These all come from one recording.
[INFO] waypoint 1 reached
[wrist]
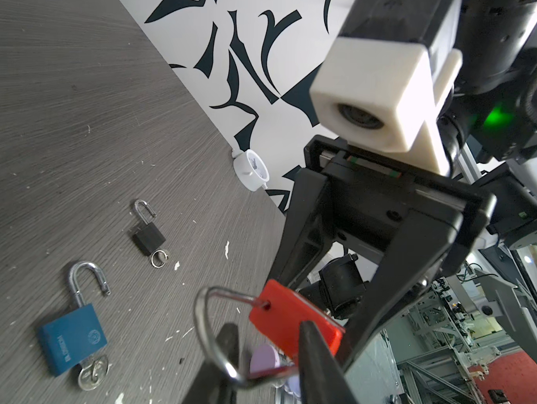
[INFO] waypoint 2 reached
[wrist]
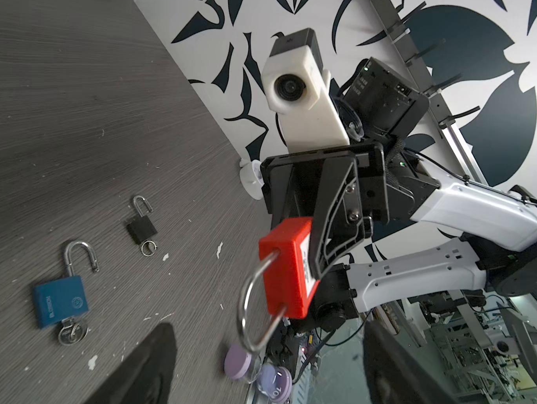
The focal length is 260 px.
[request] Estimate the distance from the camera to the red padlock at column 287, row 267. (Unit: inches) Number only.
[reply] 5.1
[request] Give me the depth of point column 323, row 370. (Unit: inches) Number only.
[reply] 21.9
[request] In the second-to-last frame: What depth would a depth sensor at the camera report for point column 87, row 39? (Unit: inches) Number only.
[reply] 15.5
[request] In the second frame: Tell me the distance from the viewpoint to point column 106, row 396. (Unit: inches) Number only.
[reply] 2.7
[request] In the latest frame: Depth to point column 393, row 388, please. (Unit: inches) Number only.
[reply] 2.8
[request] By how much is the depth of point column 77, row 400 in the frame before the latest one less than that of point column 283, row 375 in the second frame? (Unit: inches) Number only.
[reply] 7.8
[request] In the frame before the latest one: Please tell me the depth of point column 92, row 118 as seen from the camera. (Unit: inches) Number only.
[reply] 13.0
